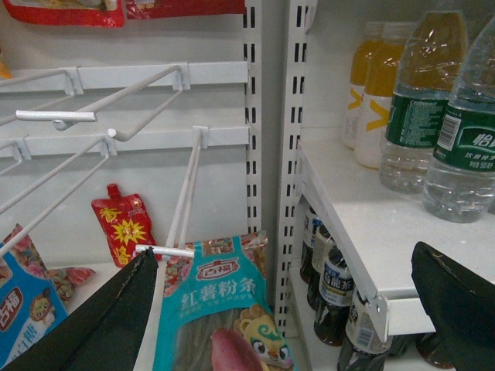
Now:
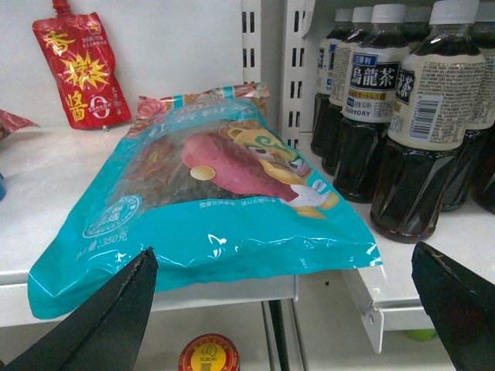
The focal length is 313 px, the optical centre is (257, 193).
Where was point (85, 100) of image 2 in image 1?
[128, 252]
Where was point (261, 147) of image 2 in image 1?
[261, 340]
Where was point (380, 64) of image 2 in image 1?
[341, 278]
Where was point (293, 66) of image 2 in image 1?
[286, 217]
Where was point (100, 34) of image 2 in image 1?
[140, 207]
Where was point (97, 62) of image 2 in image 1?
[138, 224]
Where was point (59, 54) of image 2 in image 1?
[110, 221]
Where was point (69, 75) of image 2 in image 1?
[117, 235]
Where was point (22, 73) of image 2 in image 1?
[81, 231]
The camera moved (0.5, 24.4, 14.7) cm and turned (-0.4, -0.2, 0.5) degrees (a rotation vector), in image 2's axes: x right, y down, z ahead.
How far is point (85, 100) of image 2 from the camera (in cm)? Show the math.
In image 1: (128, 252)
Lens distortion: small
Corrected for the turn = (128, 252) rotated by (0.4, 0.2, -0.5) degrees = (130, 251)
Shift in y = 251 - 100 = 151 px
Pixels from centre = 251 - 193 = 58 px
Depth = (focal length × move down - pixels from centre × move ahead) / shift = (313 × 24.4 - 58 × 14.7) / 151 = (7637.2 - 852.6) / 151 = 6784.6 / 151 = 44.9 cm
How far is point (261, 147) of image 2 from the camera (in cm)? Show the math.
In image 1: (261, 340)
Lens distortion: small
Corrected for the turn = (261, 340) rotated by (0.4, 0.2, -0.5) degrees = (263, 337)
Shift in y = 337 - 147 = 190 px
Pixels from centre = 337 - 193 = 144 px
Depth = (focal length × move down - pixels from centre × move ahead) / shift = (313 × 24.4 - 144 × 14.7) / 190 = (7637.2 - 2116.8) / 190 = 5520.4 / 190 = 29.1 cm
